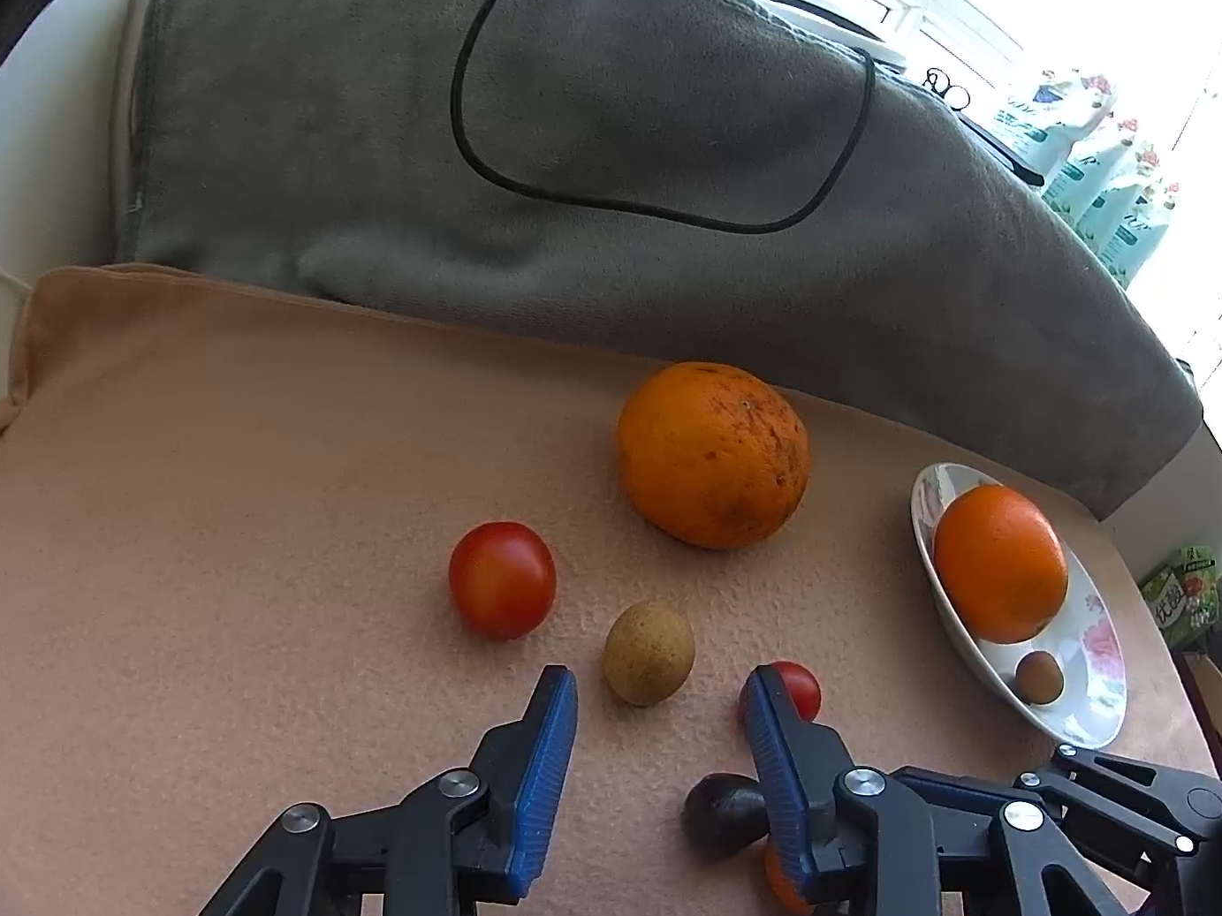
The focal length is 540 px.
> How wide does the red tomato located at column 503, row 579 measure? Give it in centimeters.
3.1 cm
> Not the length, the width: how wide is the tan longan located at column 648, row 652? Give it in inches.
1.0 in
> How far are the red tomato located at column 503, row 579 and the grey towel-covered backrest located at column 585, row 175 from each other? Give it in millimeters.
159 mm
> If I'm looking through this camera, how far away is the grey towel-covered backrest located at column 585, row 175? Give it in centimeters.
17.7 cm
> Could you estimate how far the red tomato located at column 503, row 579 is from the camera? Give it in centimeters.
14.1 cm
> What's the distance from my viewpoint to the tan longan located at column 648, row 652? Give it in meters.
0.144 m
